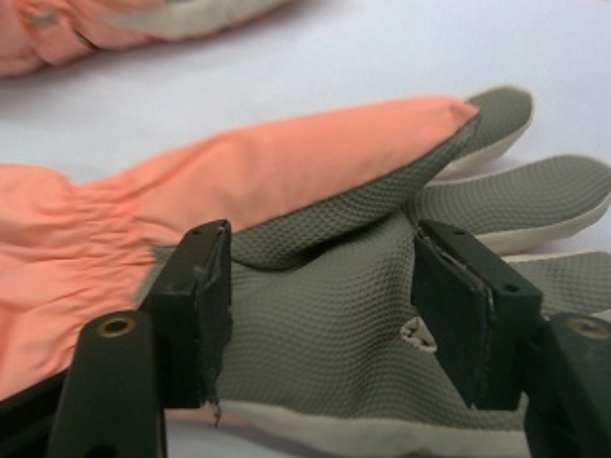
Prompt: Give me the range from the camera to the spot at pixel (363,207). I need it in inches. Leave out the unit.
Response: 5.2

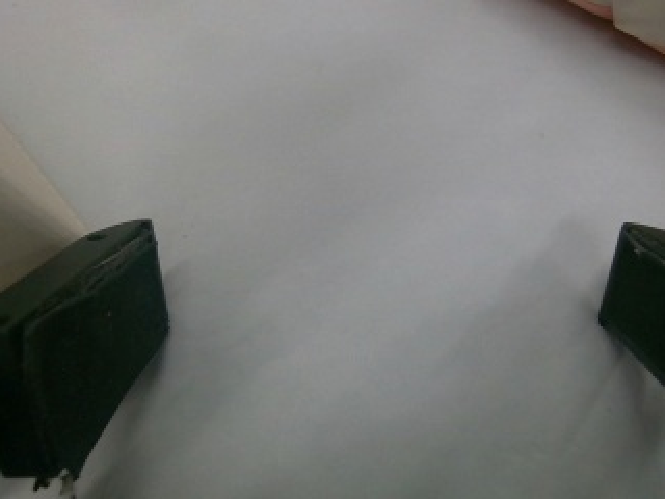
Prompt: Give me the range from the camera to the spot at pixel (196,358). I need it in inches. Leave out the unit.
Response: 3.7

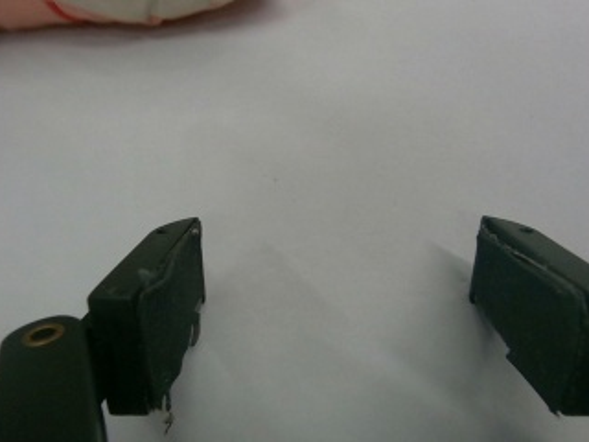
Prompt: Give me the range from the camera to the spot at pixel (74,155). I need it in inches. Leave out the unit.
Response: 4.9

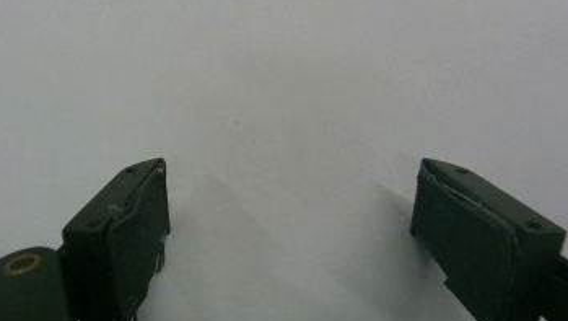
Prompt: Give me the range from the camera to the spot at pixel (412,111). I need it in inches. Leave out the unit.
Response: 5.2

